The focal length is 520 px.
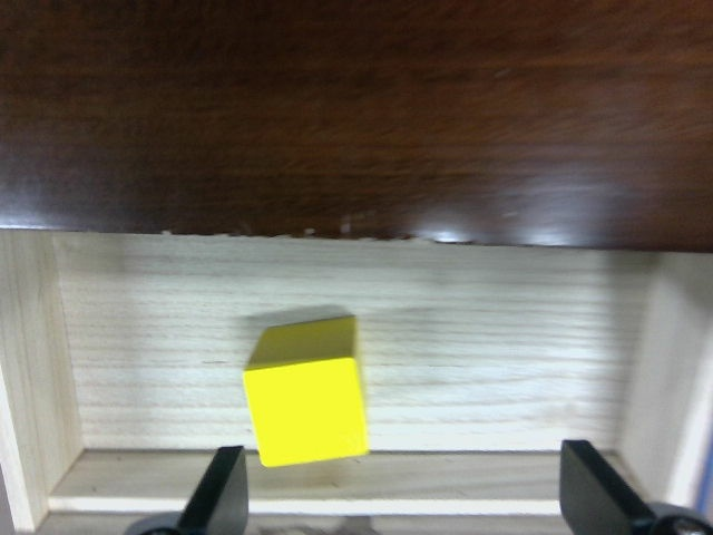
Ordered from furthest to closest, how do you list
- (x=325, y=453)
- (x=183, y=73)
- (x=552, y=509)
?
(x=552, y=509) → (x=325, y=453) → (x=183, y=73)

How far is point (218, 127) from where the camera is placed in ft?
0.53

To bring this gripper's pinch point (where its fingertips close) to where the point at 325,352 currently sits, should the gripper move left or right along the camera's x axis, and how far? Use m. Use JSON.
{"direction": "left", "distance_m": 0.028}

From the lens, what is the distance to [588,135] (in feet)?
0.53

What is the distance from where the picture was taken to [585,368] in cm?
27.8

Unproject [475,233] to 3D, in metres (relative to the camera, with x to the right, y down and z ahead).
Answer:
(0.038, -0.012, 0.169)

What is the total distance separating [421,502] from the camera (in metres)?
0.26

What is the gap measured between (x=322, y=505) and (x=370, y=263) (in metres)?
0.12

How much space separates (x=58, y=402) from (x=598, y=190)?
0.881 ft

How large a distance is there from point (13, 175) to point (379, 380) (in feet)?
0.62

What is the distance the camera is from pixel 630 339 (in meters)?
0.27

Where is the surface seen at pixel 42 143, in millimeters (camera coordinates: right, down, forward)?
(-99, -40, 162)

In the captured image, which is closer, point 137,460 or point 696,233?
point 696,233

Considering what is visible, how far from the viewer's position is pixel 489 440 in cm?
29.0

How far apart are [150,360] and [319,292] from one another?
0.10m

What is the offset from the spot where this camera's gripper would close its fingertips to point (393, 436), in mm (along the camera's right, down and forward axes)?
(7, 36, 129)

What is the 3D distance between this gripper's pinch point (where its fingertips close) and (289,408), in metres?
0.08

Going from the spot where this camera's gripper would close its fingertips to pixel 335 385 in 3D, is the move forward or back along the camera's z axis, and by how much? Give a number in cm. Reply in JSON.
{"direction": "forward", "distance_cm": 6.5}

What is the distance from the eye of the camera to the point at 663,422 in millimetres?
256

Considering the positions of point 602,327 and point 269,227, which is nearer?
point 269,227

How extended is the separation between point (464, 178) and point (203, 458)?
216mm

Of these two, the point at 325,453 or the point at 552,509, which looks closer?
the point at 325,453

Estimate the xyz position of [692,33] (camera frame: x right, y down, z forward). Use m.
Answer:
(0.100, -0.071, 0.154)

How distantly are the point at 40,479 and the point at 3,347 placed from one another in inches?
2.90

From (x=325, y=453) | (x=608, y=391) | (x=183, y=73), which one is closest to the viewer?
(x=183, y=73)

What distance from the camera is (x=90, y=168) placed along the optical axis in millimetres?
164

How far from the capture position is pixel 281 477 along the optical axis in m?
0.27
